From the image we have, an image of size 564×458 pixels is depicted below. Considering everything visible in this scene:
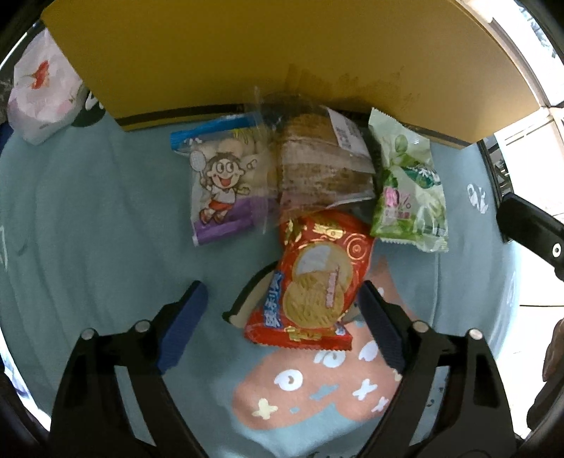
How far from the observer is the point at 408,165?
11.6 centimetres

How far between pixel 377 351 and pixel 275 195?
0.128 metres

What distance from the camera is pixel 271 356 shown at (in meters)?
0.116

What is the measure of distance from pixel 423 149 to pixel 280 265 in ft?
0.481

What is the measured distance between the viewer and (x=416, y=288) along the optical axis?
0.449ft

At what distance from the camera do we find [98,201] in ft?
0.364

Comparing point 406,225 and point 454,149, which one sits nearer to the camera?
point 406,225

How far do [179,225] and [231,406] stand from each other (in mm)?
125

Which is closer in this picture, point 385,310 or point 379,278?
point 385,310

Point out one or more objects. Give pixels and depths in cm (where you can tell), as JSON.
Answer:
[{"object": "red biscuit packet", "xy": [314, 282], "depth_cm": 10.3}, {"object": "white flowered bag", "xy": [42, 92]}, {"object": "clear-wrapped brown cake", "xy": [317, 162]}, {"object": "green packet", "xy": [409, 190], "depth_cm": 11.1}, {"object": "light blue cloth", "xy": [88, 247]}, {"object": "cartoon-printed packet", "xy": [222, 183], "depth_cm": 10.3}]

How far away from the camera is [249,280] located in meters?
0.121

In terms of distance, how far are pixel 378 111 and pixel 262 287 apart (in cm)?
12.7

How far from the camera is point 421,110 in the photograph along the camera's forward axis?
11.7 cm

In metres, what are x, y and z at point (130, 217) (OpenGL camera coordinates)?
(-0.097, 0.006, -0.115)

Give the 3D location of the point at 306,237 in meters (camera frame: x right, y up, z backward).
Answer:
(0.012, -0.006, -0.106)

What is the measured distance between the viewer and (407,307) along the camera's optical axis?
0.134 metres

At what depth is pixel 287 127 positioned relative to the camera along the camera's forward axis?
4.00 inches
